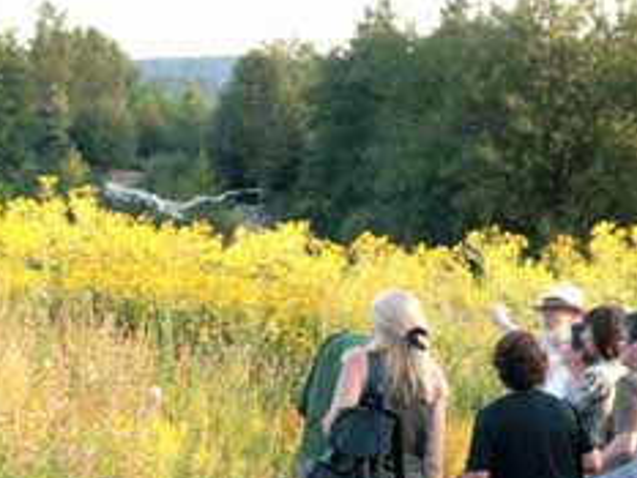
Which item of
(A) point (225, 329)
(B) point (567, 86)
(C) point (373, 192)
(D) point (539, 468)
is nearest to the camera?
(D) point (539, 468)

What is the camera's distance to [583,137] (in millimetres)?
50874

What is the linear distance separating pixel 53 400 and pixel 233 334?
6917 millimetres

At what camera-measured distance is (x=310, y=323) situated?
2342 centimetres

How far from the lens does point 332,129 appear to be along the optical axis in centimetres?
6923

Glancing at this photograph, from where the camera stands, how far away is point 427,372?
10.3 metres

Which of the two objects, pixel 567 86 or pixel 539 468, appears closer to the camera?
pixel 539 468

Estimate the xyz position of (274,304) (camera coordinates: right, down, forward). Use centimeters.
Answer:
(-41, 62, 2351)

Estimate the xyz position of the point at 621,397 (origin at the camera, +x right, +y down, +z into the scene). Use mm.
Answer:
(1289, 675, 10557)

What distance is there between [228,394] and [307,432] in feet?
27.2

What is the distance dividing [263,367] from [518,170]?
1140 inches

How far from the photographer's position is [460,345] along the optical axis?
2502 cm

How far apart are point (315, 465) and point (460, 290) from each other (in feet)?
59.9

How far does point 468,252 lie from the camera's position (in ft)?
113

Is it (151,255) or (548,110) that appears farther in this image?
(548,110)

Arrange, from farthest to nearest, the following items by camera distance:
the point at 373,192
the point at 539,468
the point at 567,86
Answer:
1. the point at 373,192
2. the point at 567,86
3. the point at 539,468

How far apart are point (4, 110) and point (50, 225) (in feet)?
180

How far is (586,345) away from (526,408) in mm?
1119

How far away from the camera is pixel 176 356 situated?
73.4 feet

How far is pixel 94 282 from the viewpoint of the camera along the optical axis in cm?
2349

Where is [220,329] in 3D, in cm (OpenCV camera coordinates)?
(-89, 82, 2277)

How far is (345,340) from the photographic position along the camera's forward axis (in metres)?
11.3

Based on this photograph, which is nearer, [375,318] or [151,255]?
[375,318]
